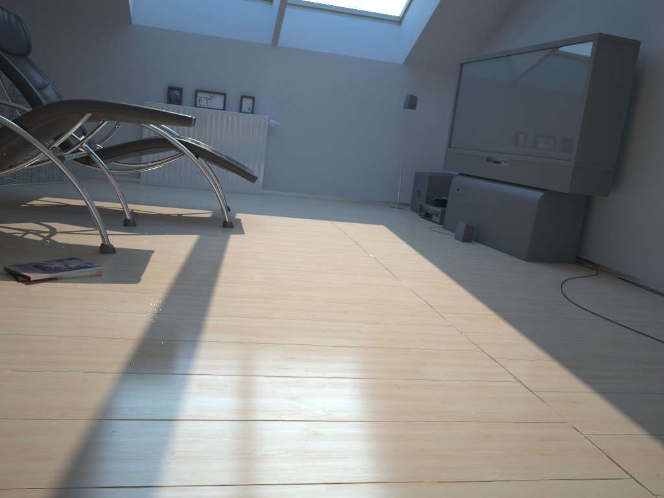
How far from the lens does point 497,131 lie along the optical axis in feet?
14.3

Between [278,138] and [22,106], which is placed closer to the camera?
[22,106]

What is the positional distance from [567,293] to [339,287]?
1290 mm

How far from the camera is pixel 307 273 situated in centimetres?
283

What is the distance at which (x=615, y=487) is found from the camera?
124 cm

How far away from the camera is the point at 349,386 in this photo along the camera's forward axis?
62.7 inches

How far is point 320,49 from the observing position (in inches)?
231

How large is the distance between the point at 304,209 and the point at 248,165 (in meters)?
0.99

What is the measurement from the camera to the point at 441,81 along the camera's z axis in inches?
243

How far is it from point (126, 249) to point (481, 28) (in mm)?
4167

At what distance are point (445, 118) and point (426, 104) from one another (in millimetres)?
277

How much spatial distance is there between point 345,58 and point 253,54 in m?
0.95

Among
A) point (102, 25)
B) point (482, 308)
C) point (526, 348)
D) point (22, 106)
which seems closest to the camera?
point (526, 348)

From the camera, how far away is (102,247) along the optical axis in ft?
9.04

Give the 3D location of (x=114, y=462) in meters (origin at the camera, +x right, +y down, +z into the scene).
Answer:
(-0.43, 0.42, 1.13)

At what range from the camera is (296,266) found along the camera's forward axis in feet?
9.70

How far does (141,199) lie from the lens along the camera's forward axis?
4661 millimetres

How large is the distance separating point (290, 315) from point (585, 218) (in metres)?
2.72

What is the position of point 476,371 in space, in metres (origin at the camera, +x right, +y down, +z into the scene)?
(0.46, 0.39, 1.81)

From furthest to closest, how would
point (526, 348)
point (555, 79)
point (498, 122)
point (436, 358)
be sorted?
point (498, 122) > point (555, 79) > point (526, 348) > point (436, 358)

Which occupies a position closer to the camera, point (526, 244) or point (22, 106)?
point (22, 106)

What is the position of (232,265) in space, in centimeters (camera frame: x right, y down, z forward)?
(-49, 8, 281)

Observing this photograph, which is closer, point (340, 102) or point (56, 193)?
point (56, 193)
